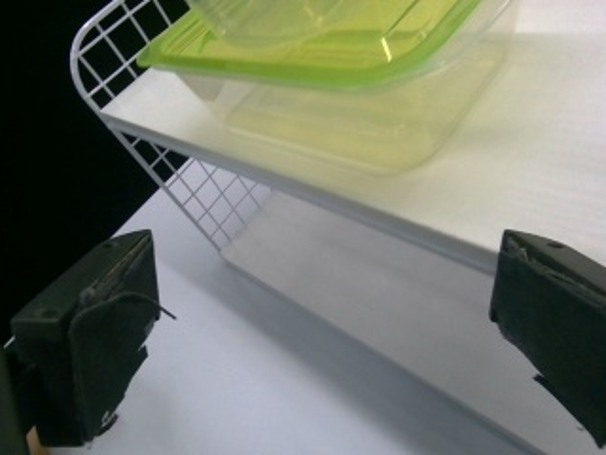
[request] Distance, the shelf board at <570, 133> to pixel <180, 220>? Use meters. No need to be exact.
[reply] Looks like 0.45 meters.
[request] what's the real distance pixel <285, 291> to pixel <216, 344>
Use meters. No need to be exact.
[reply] Estimated: 0.09 meters.
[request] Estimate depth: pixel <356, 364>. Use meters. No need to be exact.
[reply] That's 0.33 meters.
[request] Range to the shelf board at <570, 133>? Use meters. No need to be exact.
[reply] It's roughly 0.14 meters from the lens.
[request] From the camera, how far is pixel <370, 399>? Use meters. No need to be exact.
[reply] 0.31 meters from the camera.
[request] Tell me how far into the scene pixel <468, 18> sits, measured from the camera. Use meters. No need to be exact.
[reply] 0.11 meters or so.
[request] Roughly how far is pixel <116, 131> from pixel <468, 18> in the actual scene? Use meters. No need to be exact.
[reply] Just about 0.28 meters.
